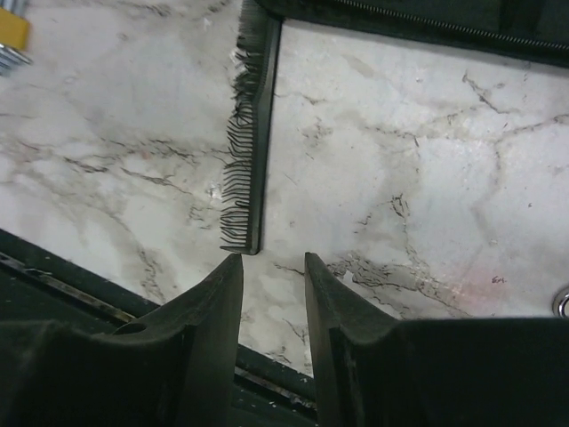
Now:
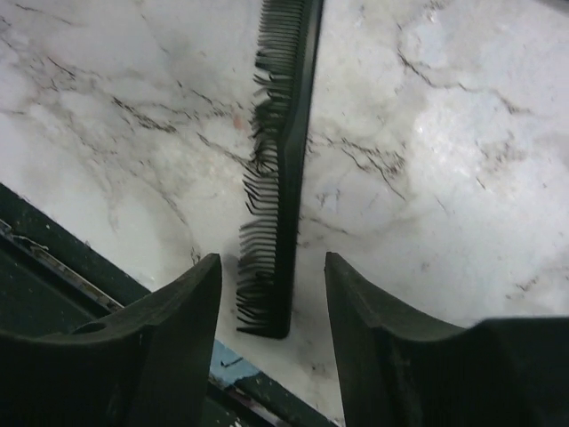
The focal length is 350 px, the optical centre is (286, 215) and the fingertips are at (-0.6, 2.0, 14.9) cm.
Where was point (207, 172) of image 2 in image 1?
[134, 192]
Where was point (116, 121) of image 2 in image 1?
[69, 173]
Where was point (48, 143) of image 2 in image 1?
[31, 198]
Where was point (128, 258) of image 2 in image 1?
[99, 265]
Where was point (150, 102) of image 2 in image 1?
[87, 155]
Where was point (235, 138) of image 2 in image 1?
[145, 165]
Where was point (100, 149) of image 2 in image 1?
[64, 193]
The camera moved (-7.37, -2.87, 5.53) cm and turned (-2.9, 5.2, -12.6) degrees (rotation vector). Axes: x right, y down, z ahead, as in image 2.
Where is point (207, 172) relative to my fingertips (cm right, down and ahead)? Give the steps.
Match in image 1: (134, 192)
Lens distortion: small
With the camera's turn undone = (134, 192) rotated by (2.9, -5.2, 12.6) degrees = (105, 135)
Parallax in x = 105 - 207 = -102 px
Pixels from centre = 105 - 286 = -181 px
Depth = (focal length × move right - pixels from centre × move ahead) / parallax = (350 × (-7.37) - (-181) × 5.53) / (-102) = (-2579.5 - (-1000.93)) / (-102) = -1578.57 / (-102) = 15.5 cm
Right of the camera = (x - centre x) × depth / focal length = (207 - 286) × 15.5 / 350 = -3.5 cm
Down from the camera = (y - centre y) × depth / focal length = (172 - 215) × 15.5 / 350 = -1.9 cm
From the fingertips = (right, down, depth) - fingertips = (-3.5, -1.9, 15.5) - (-0.6, 2.0, 14.9) = (-2.9, -3.9, 0.6) cm
Between the fingers? no
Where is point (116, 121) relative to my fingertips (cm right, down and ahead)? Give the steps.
Match in image 1: (69, 173)
Lens distortion: small
With the camera's turn undone = (69, 173) rotated by (2.9, -5.2, 12.6) degrees = (38, 98)
Parallax in x = 38 - 116 = -78 px
Pixels from centre = 38 - 286 = -248 px
Depth = (focal length × move right - pixels from centre × move ahead) / parallax = (350 × (-7.37) - (-248) × 5.53) / (-78) = (-2579.5 - (-1371.44)) / (-78) = -1208.06 / (-78) = 15.5 cm
Right of the camera = (x - centre x) × depth / focal length = (116 - 286) × 15.5 / 350 = -7.5 cm
Down from the camera = (y - centre y) × depth / focal length = (121 - 215) × 15.5 / 350 = -4.2 cm
From the fingertips = (right, down, depth) - fingertips = (-7.5, -4.2, 15.5) - (-0.6, 2.0, 14.9) = (-6.9, -6.2, 0.6) cm
Between the fingers? no
